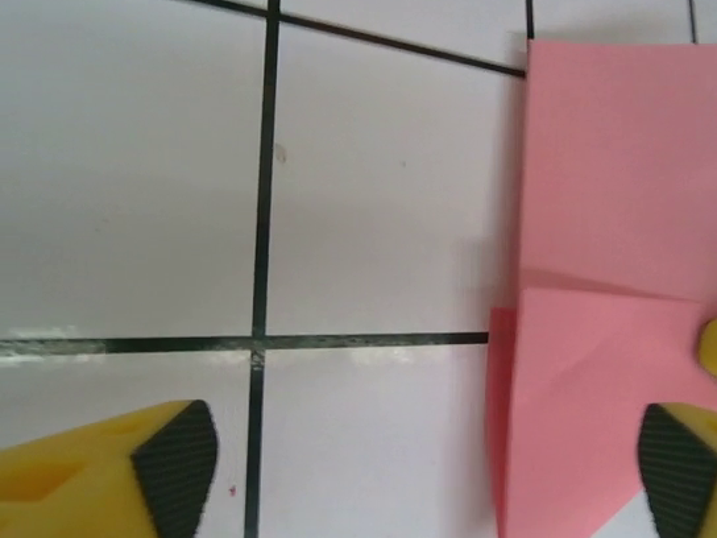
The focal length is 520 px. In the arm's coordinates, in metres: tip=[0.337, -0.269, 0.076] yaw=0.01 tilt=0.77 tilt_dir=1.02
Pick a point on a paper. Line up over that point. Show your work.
Paper: pixel (675, 201)
Going straight down, the gripper lands at: (319, 387)
Offset right in the image ≈ 0.133 m
Offset up in the image ≈ 0.066 m
Image right, in the arm's axes = (cos(yaw), sin(yaw)) = (cos(0.01), sin(0.01)) = (1.000, 0.010)
Image up, in the arm's axes = (-sin(yaw), cos(yaw)) = (-0.010, 1.000)
Move = offset right * image right + offset up * image up = 0.133 * (1.000, 0.010) + 0.066 * (-0.010, 1.000) = (0.132, 0.067) m
Goal = tip + move = (0.337, -0.269) + (0.132, 0.067) = (0.469, -0.202) m
Length of the move = sqrt(0.132^2 + 0.067^2) = 0.148 m
Already lined up (within 0.02 m)? 0.148 >= 0.02, so no
